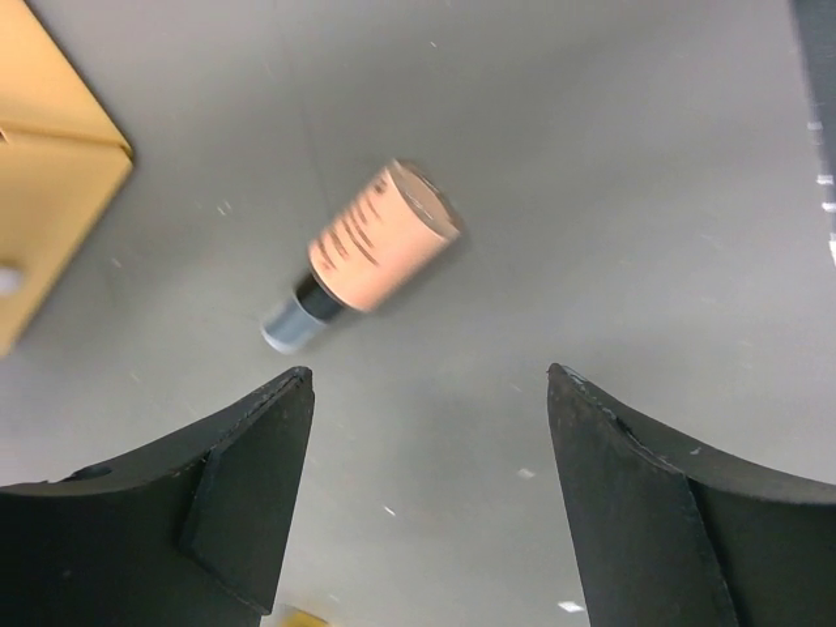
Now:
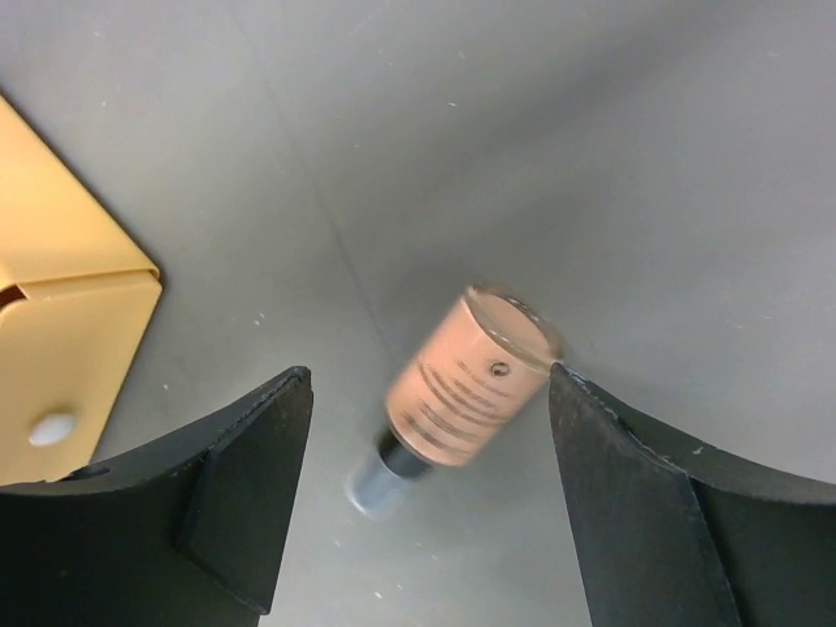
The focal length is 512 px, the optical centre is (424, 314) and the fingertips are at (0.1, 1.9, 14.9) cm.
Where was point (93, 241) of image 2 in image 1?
[69, 104]
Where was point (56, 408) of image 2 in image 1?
[7, 262]
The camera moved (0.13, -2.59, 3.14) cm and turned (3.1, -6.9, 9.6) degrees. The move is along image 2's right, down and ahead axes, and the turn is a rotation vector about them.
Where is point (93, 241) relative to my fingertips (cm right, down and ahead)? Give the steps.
Same point in image 1: (69, 104)
Lens distortion: small
With the camera's turn undone = (69, 104) rotated by (-3.1, 6.9, -9.6) degrees = (134, 201)
Disparity in x = 134 - 93 = 41 px
Pixels from centre = 134 - 424 = -290 px
Depth = (focal length * move right - pixels from centre * move ahead) / disparity = (512 * 0.13 - (-290) * 3.14) / 41 = (66.56 - (-910.6)) / 41 = 977.16 / 41 = 23.8 cm
Right of the camera ≈ -15.6 cm
Down from the camera ≈ -3.5 cm
Offset = (right, down, depth) - fingertips = (-15.6, -3.5, 23.8) - (0.1, 1.9, 14.9) = (-15.7, -5.4, 8.9) cm
Is that point where the fingertips would close? no
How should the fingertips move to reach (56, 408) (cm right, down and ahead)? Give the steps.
Same point in image 1: (7, 262)
Lens distortion: small
With the camera's turn undone = (7, 262) rotated by (-3.1, 6.9, -9.6) degrees = (100, 352)
Disparity in y = 352 - 408 = -56 px
Pixels from centre = 352 - 314 = 38 px
Depth = (focal length * move down - pixels from centre * move ahead) / disparity = (512 * (-2.59) - 38 * 3.14) / (-56) = (-1326.08 - 119.32) / (-56) = -1445.4 / (-56) = 25.8 cm
Right of the camera ≈ -18.8 cm
Down from the camera ≈ 4.8 cm
Offset = (right, down, depth) - fingertips = (-18.8, 4.8, 25.8) - (0.1, 1.9, 14.9) = (-18.9, 2.9, 10.9) cm
Is that point where the fingertips would close? no
